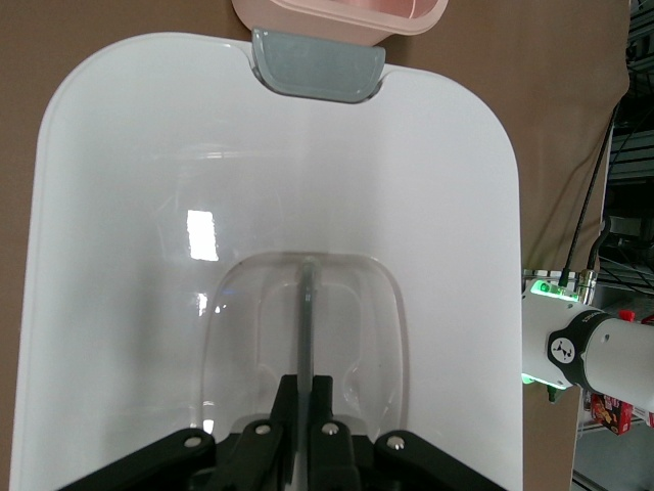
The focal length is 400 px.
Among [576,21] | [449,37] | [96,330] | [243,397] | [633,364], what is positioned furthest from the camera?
[576,21]

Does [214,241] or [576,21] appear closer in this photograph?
[214,241]

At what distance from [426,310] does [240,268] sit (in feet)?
0.309

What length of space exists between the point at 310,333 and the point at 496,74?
2.057 ft

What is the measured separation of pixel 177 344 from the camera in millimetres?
176

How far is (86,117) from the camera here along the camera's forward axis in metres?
0.157

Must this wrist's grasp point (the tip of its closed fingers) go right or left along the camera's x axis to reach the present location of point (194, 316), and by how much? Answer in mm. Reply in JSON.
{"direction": "left", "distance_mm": 51}

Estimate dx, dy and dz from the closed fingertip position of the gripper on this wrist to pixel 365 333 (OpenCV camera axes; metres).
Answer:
(0.028, -0.021, 0.032)

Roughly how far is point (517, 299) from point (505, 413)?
57mm

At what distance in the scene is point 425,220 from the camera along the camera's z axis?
20.0cm

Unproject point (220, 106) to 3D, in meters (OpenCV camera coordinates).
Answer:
(-0.049, -0.063, 0.174)

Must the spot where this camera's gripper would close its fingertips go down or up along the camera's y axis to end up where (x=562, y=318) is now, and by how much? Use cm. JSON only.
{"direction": "down", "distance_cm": 4.2}

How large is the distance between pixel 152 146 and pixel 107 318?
0.075m

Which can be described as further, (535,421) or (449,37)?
(535,421)

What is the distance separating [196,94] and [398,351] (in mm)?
152

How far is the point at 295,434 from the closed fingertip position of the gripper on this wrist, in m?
0.035

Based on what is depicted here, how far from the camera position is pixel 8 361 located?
1.306 ft

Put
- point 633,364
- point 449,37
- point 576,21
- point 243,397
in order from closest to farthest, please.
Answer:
point 243,397 → point 633,364 → point 449,37 → point 576,21

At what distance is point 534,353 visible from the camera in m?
0.626

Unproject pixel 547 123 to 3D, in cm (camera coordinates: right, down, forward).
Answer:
(38.1, -22.2, 69.0)

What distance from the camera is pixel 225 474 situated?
90mm

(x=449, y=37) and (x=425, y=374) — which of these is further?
(x=449, y=37)

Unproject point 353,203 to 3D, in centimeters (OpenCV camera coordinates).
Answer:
(1.1, -2.3, 19.5)

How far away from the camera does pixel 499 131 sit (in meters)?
0.197

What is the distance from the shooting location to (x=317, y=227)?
192mm

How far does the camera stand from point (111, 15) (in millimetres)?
411

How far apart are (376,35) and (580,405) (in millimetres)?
796
